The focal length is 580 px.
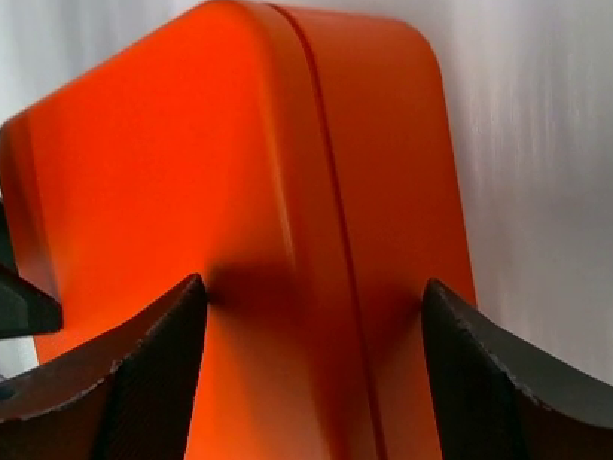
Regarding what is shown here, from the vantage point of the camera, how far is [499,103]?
0.498 ft

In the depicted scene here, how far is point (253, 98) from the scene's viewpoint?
12.6 centimetres

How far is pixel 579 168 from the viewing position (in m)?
0.14

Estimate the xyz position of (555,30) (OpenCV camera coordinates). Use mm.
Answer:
(61, -48, 138)

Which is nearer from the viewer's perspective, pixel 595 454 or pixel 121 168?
pixel 595 454

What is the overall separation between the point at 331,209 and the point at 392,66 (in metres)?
0.04

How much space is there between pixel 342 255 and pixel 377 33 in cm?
6.0

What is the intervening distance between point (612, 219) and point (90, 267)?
157 mm

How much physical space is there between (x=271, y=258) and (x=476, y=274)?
0.221 ft

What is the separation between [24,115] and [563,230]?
19.2cm

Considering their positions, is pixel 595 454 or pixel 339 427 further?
pixel 339 427

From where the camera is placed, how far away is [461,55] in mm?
157

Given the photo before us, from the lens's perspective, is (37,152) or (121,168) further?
(37,152)

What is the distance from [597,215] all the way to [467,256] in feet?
0.12

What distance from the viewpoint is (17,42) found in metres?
0.37

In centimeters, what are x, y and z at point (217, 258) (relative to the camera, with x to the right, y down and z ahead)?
(-2.2, 0.7, 14.5)

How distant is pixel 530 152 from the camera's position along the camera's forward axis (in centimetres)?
14.8

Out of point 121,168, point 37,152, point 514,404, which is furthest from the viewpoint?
point 37,152

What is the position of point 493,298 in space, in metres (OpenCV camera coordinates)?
(0.053, 0.019, 0.163)

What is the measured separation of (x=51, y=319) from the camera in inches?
8.79

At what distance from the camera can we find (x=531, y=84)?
145 millimetres

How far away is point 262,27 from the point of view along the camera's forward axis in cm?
12.6

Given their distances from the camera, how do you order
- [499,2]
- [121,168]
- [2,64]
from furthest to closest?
[2,64], [121,168], [499,2]
